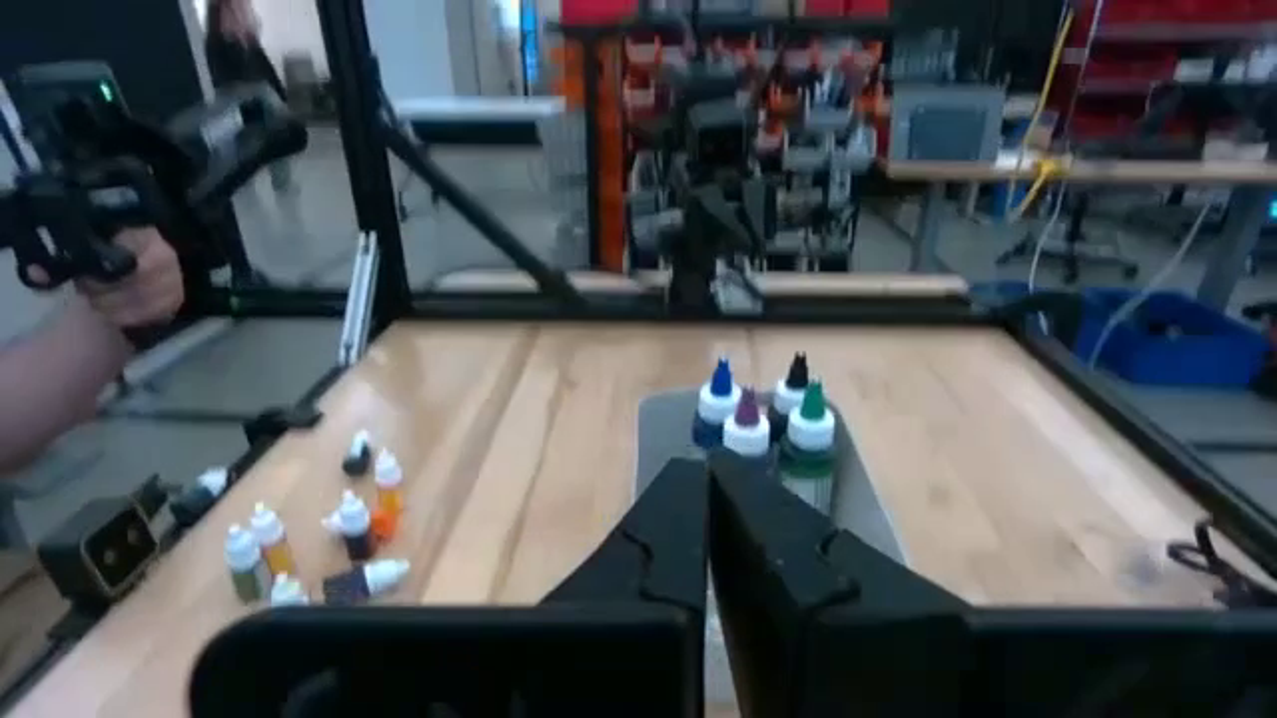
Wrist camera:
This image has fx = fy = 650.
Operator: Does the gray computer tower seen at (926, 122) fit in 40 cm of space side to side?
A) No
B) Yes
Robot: B
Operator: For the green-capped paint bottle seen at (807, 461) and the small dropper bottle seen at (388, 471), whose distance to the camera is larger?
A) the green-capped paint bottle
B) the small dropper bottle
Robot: B
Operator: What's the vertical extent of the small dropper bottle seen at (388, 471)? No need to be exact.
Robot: 4 cm
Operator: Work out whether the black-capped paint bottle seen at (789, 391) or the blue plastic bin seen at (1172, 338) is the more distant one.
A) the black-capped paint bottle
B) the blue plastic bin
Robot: B
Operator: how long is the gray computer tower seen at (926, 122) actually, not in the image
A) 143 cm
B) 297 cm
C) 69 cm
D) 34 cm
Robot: D
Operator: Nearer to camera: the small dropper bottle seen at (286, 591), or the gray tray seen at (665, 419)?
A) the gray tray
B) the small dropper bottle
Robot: B
